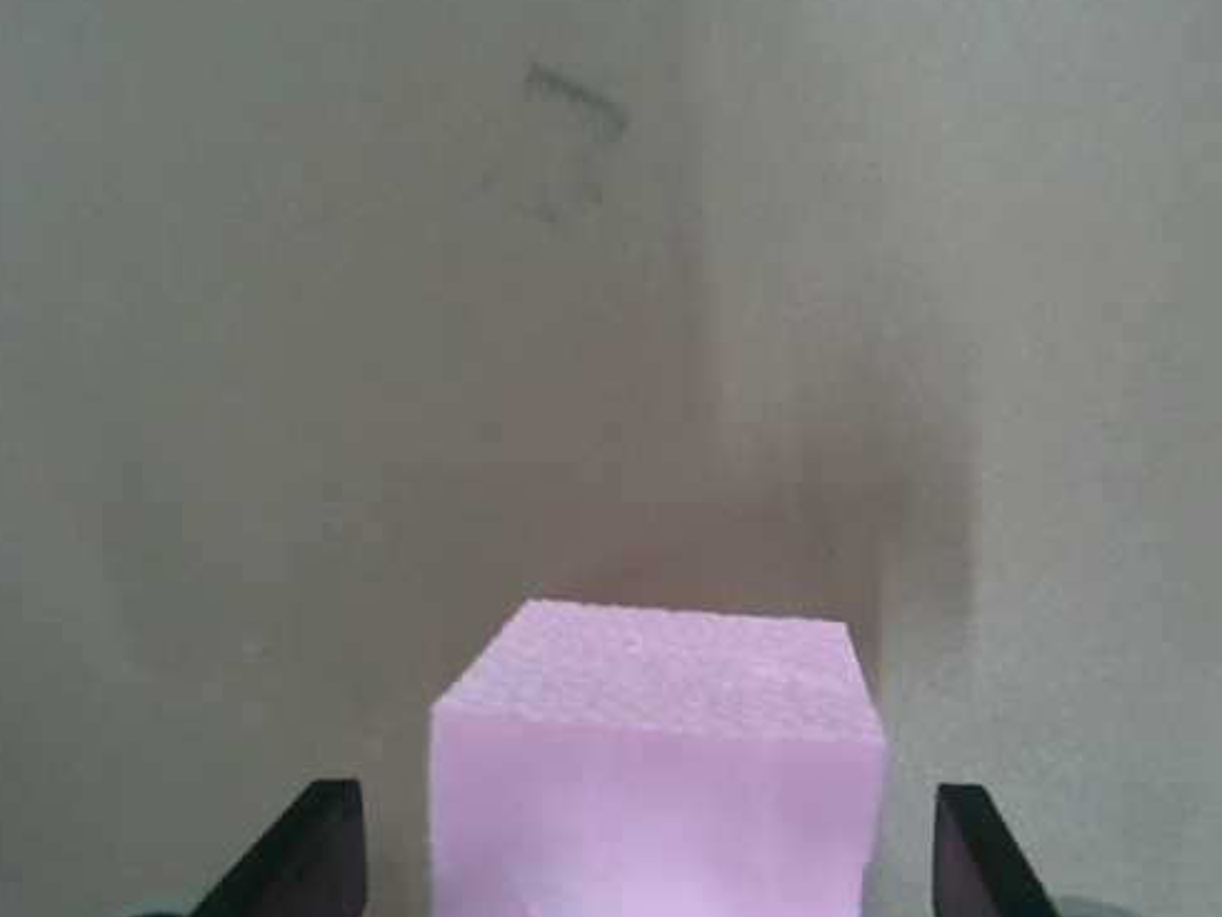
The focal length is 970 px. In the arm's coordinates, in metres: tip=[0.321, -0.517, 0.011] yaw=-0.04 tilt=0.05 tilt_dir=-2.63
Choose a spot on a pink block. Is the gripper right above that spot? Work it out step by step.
Pink block: at (655, 780)
Going straight down, the gripper lands at: (649, 838)
Gap right in the image ≈ 0.006 m
Gap up in the image ≈ 0.027 m
Image right, in the arm's axes = (cos(yaw), sin(yaw)) = (cos(-0.04), sin(-0.04)) = (0.999, -0.040)
Image up, in the arm's axes = (-sin(yaw), cos(yaw)) = (0.040, 0.999)
Move = gap right × image right + gap up × image up = 0.006 × (0.999, -0.040) + 0.027 × (0.040, 0.999) = (0.007, 0.027) m
Goal = tip + move = (0.321, -0.517) + (0.007, 0.027) = (0.328, -0.490) m
Distance to move = √(0.007² + 0.027²) = 0.028 m
Lined up (within 0.02 m)? 0.028 ≥ 0.02, so no
